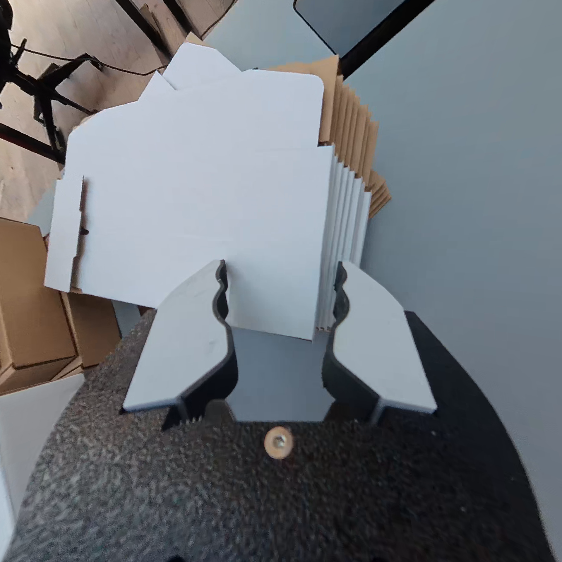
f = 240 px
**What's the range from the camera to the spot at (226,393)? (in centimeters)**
I'd estimate 7.5cm.

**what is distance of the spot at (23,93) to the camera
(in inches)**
It's roughly 76.1in from the lens.

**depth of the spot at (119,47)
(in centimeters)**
Approximately 154.1cm.

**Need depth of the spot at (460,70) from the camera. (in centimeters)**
It's roughly 17.9cm from the lens.

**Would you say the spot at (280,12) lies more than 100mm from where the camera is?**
Yes

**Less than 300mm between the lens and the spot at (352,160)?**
Yes

